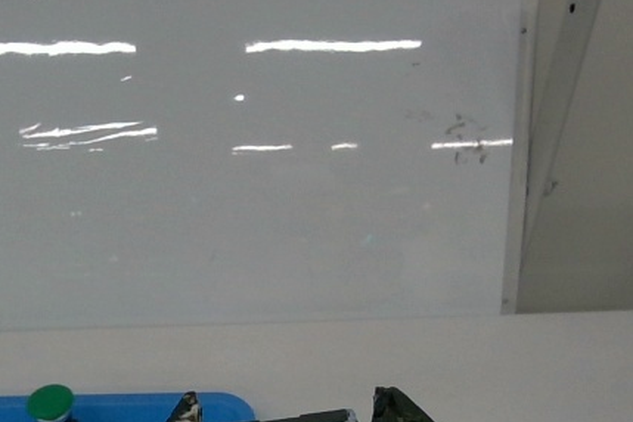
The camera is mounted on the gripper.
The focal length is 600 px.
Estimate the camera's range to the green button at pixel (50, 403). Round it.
48 centimeters
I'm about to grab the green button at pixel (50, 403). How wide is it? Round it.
4 centimeters
